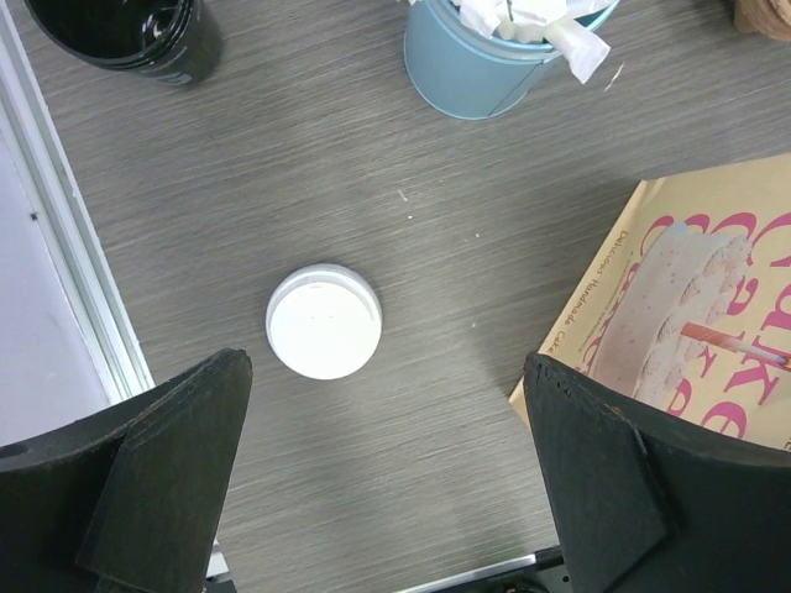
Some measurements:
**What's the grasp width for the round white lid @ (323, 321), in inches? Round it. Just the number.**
3

